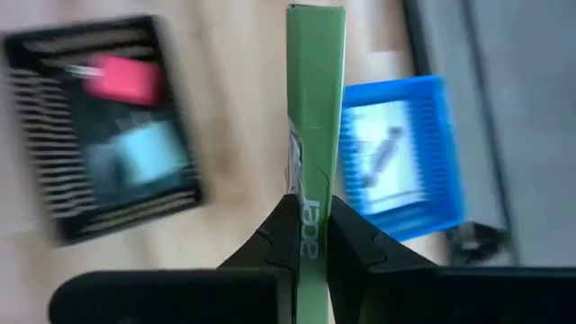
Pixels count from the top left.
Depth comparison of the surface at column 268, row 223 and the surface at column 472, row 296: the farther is the surface at column 268, row 223.
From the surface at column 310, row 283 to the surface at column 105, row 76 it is 24 centimetres.
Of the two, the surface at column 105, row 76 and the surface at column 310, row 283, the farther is the surface at column 105, row 76.
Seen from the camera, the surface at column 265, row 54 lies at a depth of 31 centimetres.
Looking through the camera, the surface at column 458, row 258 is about 34 centimetres away.
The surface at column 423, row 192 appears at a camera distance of 34 centimetres.
